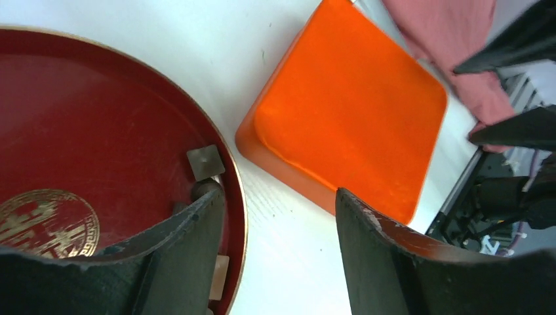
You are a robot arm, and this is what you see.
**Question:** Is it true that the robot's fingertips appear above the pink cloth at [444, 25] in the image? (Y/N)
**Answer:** N

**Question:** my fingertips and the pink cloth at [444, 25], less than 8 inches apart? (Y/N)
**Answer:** N

